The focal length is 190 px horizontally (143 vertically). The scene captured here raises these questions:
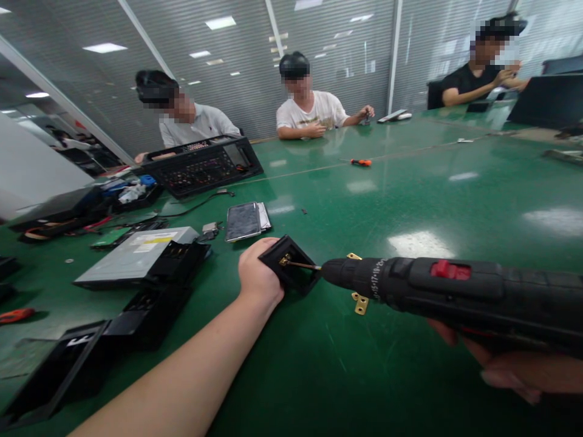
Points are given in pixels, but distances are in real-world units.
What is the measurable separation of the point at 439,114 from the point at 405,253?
181.5cm

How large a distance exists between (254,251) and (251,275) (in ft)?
0.126

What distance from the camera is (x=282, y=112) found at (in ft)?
4.590

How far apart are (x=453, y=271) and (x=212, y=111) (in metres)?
1.776

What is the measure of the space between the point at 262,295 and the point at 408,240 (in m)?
0.271

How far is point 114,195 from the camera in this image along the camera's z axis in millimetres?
851

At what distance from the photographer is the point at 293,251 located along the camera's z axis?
27.6 centimetres

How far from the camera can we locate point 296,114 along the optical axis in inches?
56.66

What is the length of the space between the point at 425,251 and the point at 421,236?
46 millimetres

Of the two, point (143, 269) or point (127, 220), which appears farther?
point (127, 220)

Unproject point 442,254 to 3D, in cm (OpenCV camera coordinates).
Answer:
(23.9, 7.4, 27.3)

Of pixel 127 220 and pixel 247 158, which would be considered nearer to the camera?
pixel 127 220

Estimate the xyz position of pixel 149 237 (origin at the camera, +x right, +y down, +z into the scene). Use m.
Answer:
(-0.320, 0.059, 0.464)

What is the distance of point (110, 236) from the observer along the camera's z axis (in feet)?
1.877

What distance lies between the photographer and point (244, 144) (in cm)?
72.6

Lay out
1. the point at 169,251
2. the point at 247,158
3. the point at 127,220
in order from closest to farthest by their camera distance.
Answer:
the point at 169,251 → the point at 127,220 → the point at 247,158

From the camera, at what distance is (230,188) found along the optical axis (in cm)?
74.9

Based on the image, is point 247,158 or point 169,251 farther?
point 247,158

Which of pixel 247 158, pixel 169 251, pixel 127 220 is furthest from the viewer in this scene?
pixel 247 158

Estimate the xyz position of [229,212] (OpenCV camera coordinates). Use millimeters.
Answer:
(-157, -19, 507)

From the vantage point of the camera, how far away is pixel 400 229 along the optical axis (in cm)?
34.8

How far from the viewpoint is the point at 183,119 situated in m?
1.252

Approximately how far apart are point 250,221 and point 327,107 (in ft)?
4.900
